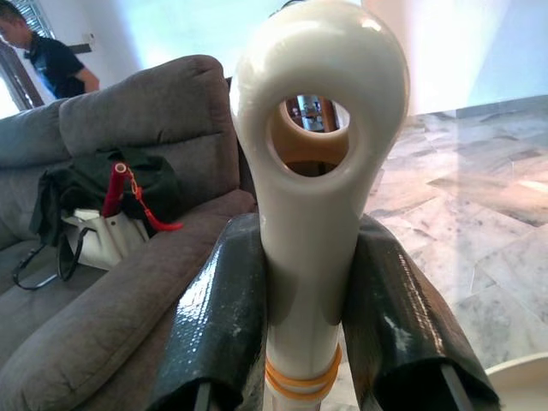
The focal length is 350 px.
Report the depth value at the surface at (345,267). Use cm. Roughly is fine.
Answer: Approx. 7 cm
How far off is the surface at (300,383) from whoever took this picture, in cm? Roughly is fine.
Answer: Approx. 10 cm
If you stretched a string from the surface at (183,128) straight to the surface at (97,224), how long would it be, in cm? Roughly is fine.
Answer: Approx. 33 cm
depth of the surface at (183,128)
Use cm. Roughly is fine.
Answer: Approx. 93 cm
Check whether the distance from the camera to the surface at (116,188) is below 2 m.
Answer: Yes
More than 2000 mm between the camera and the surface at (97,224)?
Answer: No
